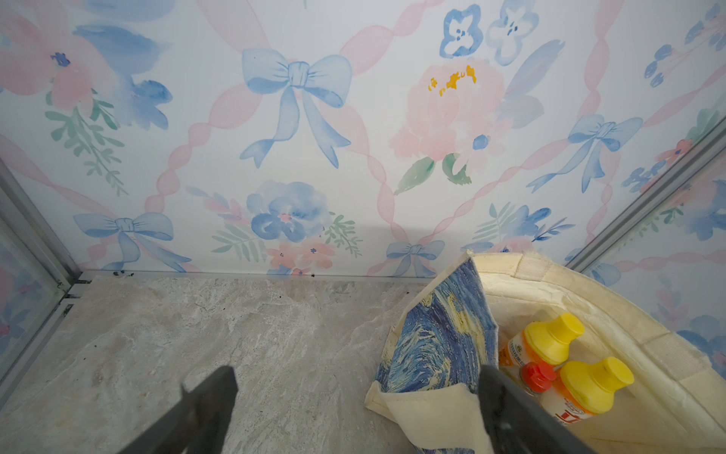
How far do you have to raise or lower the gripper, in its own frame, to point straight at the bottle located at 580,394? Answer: 0.211 meters down.
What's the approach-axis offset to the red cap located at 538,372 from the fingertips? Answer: 0.137 meters.
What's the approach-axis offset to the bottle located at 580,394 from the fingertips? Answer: 0.125 meters.
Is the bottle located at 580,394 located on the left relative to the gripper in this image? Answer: No.
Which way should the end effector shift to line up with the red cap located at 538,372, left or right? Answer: Right.
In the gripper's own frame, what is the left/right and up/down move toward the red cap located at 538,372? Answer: 0.216 meters to the right, then 0.190 meters down.
